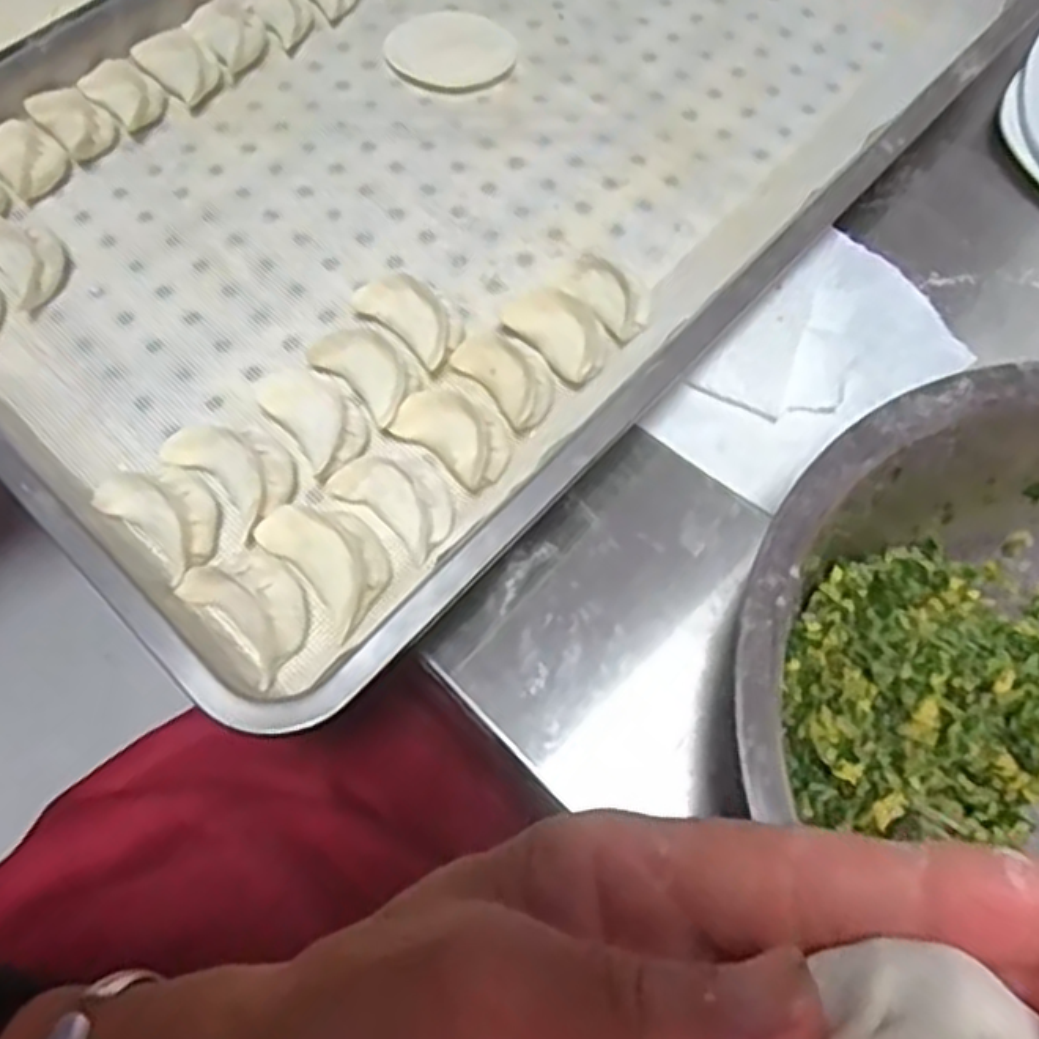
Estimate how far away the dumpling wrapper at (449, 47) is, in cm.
58.2
